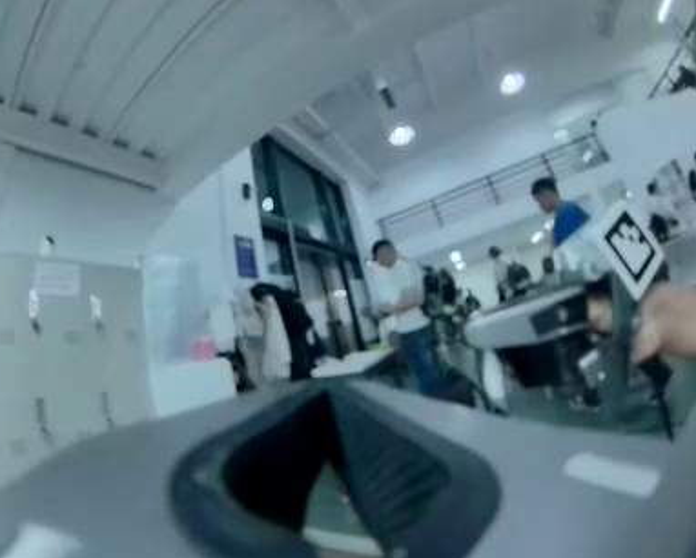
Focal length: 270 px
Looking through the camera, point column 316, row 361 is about 2647 millimeters away.
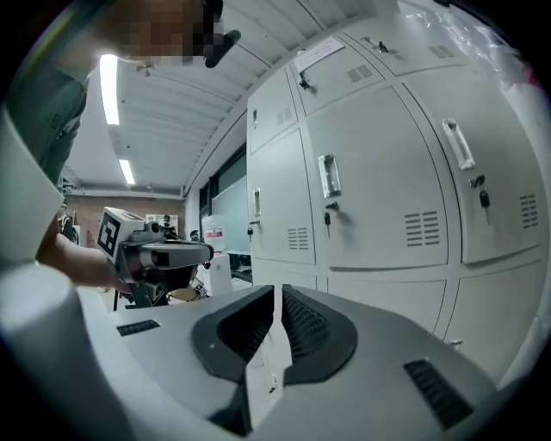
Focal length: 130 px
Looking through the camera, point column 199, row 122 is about 1592 millimeters away.
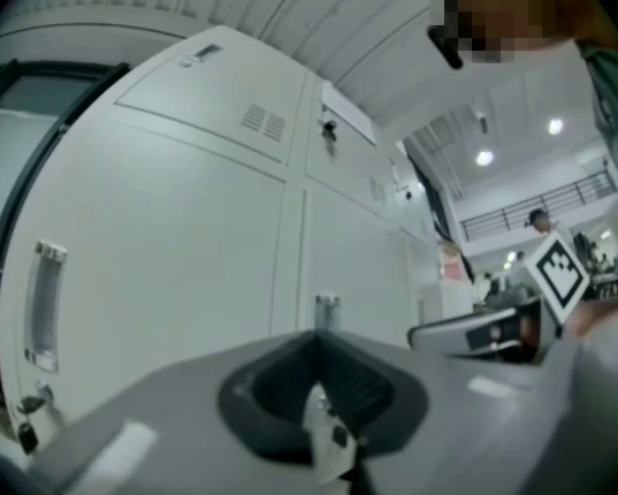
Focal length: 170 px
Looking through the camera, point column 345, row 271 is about 252 millimeters away.
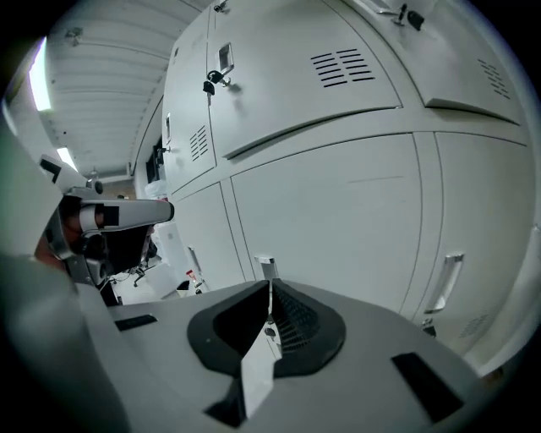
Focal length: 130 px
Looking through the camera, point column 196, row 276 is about 413 millimeters away.
